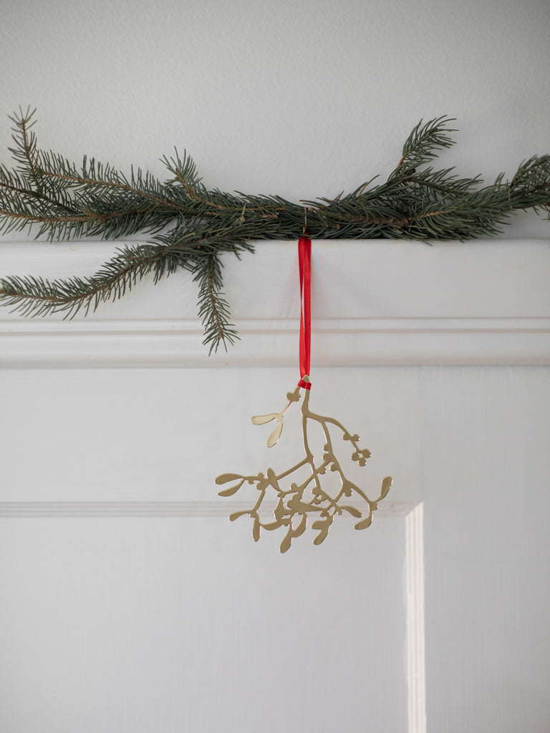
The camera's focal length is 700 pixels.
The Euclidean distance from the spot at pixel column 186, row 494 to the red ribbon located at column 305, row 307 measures 168 mm.
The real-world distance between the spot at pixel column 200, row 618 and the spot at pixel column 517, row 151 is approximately 422 mm.
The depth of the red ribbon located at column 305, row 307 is 486 mm.
